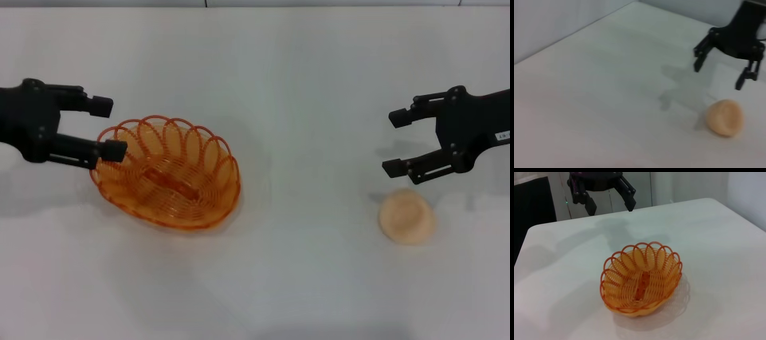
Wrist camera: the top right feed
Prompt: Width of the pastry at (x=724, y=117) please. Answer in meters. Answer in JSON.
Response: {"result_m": 0.057}

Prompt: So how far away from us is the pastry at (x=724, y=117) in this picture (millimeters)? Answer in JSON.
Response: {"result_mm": 445}

